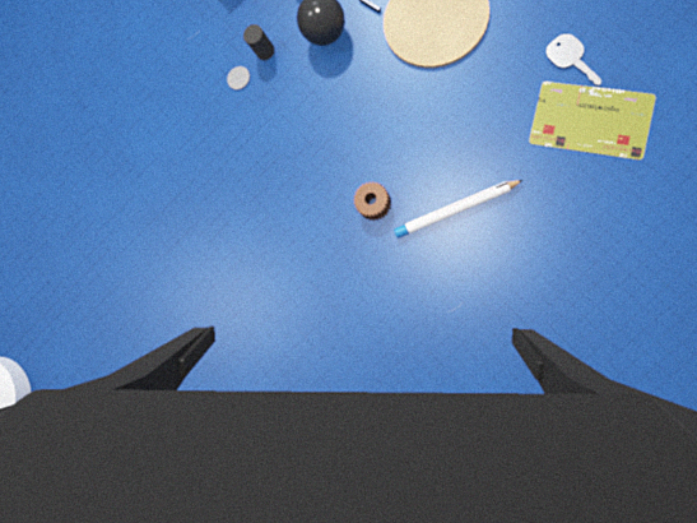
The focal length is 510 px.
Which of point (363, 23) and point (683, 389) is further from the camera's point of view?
point (363, 23)

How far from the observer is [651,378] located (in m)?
0.357

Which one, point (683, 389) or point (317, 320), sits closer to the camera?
point (683, 389)

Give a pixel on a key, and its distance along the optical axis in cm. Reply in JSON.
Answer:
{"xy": [570, 56], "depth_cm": 41.0}

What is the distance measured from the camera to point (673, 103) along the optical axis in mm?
386

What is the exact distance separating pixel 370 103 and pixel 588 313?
0.253 metres

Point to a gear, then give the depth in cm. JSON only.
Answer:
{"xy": [371, 194], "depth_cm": 42.6}

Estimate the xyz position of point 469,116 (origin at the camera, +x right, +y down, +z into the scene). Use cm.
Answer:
(10.2, -12.2, 42.7)

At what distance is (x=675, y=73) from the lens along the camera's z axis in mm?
389

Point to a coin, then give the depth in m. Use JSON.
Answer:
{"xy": [238, 78], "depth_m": 0.492}

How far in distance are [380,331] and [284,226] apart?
127mm

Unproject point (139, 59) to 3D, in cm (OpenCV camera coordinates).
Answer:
(-21.1, -20.4, 53.0)

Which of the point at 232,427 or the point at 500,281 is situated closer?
the point at 232,427

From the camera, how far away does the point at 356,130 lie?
453mm

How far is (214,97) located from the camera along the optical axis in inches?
19.62

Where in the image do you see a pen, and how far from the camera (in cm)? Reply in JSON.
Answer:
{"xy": [455, 208], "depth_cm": 40.8}

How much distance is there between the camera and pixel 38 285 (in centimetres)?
51.5

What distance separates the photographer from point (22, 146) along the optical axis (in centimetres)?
55.2

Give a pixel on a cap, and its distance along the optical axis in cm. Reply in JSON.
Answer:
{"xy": [259, 42], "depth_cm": 46.6}

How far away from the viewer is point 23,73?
569mm

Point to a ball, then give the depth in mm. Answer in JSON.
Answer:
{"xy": [320, 18], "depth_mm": 437}

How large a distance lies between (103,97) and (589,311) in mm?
502

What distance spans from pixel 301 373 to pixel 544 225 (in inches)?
9.13
